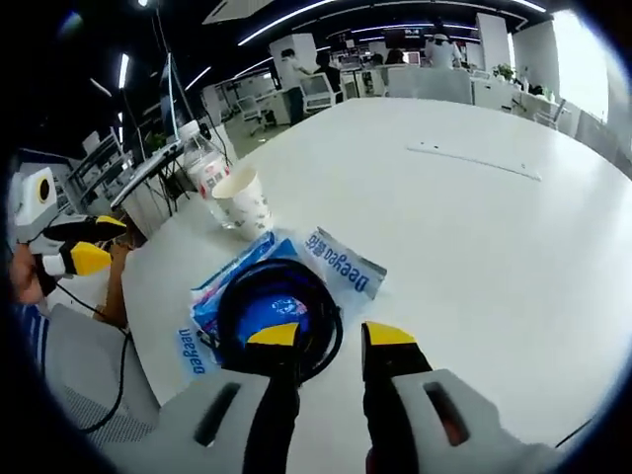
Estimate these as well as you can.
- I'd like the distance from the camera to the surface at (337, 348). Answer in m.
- about 0.125 m
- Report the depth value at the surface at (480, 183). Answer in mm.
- about 257 mm
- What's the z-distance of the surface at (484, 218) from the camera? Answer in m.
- about 0.209 m
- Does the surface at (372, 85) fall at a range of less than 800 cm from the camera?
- yes
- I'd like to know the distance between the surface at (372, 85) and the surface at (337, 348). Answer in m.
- about 5.801 m
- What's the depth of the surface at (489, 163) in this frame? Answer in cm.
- about 28.9 cm
